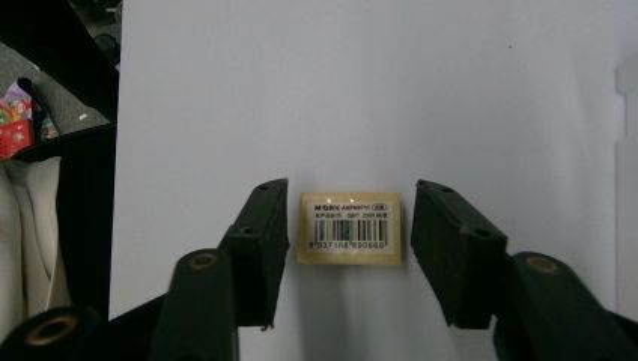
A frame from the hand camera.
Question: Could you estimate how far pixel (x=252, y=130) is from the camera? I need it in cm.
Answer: 13 centimeters from the camera.

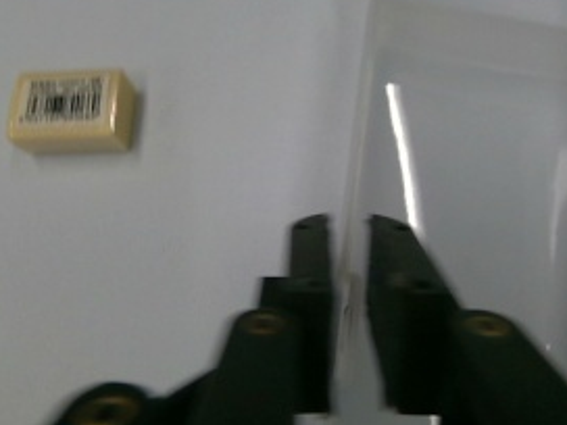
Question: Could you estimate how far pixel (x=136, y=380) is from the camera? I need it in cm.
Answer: 12 centimeters from the camera.

